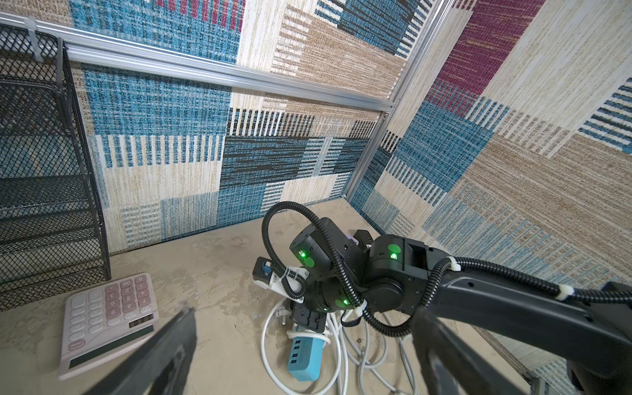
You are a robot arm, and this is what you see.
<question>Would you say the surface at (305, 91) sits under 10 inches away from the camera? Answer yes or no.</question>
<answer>no</answer>
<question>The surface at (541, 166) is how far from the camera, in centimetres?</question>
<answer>52.5</answer>
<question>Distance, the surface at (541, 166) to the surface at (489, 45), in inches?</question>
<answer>12.3</answer>
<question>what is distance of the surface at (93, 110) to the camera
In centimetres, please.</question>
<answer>31.2</answer>
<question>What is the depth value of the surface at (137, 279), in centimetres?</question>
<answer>43.1</answer>
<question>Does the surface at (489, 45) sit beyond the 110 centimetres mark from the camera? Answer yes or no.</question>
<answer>no</answer>
